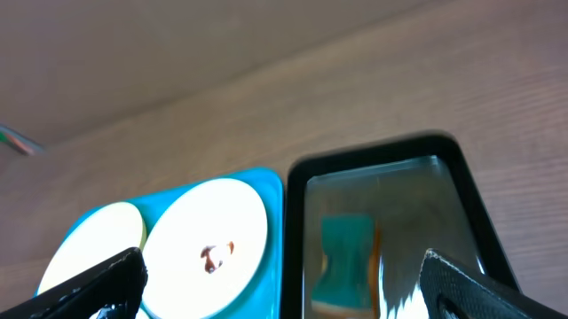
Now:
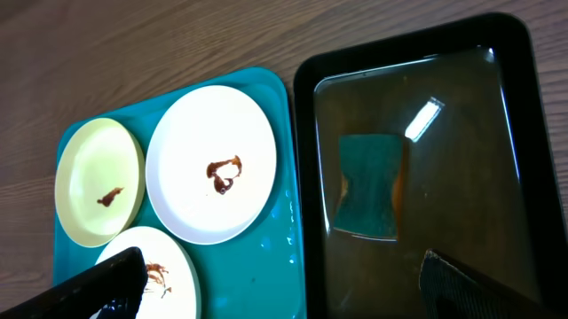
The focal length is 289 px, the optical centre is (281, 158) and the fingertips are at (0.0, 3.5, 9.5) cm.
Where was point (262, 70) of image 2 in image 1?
[265, 171]
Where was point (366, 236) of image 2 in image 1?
[341, 308]
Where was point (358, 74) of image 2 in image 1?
[340, 174]
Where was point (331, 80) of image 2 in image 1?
[319, 177]
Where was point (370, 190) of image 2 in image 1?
[346, 262]
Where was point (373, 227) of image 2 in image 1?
[348, 297]
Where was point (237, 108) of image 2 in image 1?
[239, 198]
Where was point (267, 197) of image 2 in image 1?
[250, 277]
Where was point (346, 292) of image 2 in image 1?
out of view
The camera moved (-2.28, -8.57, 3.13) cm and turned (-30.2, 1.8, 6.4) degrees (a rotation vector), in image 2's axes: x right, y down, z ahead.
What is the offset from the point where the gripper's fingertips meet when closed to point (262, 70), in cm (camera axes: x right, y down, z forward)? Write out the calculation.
In image 1: (265, 171)
Lens distortion: small
With the camera's turn undone = (265, 171) rotated by (30.2, -1.8, -6.4) degrees = (245, 10)
Disparity in y = 10 − 70 = -60 px
Pixels from centre = 10 − 158 = -148 px
Depth = (focal length × move down − pixels from centre × move ahead) ÷ disparity = (289 × (-8.57) − (-148) × 3.13) ÷ (-60) = (-2476.73 − (-463.24)) ÷ (-60) = -2013.49 ÷ (-60) = 33.6 cm
Right of the camera = (x − centre x) × depth ÷ focal length = (262 − 281) × 33.6 ÷ 289 = -2.2 cm
Down from the camera = (y − centre y) × depth ÷ focal length = (70 − 158) × 33.6 ÷ 289 = -10.2 cm
From the fingertips = (right, down, depth) − fingertips = (-2.2, -10.2, 33.6) − (0.0, 3.5, 9.5) = (-2.2, -13.7, 24.1) cm
Would closing now pinch that exact spot? no
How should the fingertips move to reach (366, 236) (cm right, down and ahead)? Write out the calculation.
In image 1: (341, 308)
Lens distortion: small
With the camera's turn undone = (341, 308) rotated by (30.2, -1.8, -6.4) degrees = (332, 138)
Disparity in y = 138 − 236 = -98 px
Pixels from centre = 138 − 158 = -20 px
Depth = (focal length × move down − pixels from centre × move ahead) ÷ disparity = (289 × (-8.57) − (-20) × 3.13) ÷ (-98) = (-2476.73 − (-62.6)) ÷ (-98) = -2414.13 ÷ (-98) = 24.6 cm
Right of the camera = (x − centre x) × depth ÷ focal length = (366 − 281) × 24.6 ÷ 289 = 7.2 cm
Down from the camera = (y − centre y) × depth ÷ focal length = (236 − 158) × 24.6 ÷ 289 = 6.6 cm
From the fingertips = (right, down, depth) − fingertips = (7.2, 6.6, 24.6) − (0.0, 3.5, 9.5) = (7.2, 3.1, 15.1) cm
Would closing now pinch that exact spot? no
